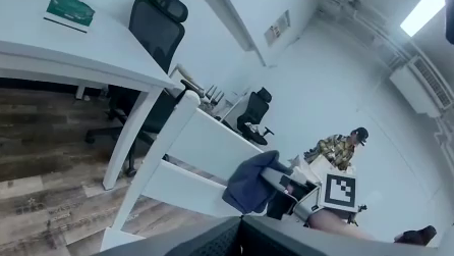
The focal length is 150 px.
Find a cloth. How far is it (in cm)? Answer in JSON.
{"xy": [247, 193], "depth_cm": 32.6}
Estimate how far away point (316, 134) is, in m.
2.565
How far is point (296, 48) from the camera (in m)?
2.568
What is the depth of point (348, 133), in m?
2.357
